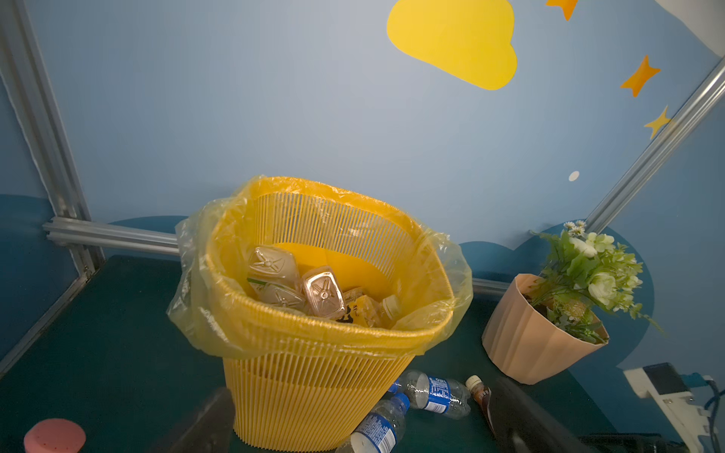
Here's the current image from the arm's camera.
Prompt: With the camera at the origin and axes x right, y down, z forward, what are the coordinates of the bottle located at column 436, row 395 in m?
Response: (0.141, 0.239, 0.449)

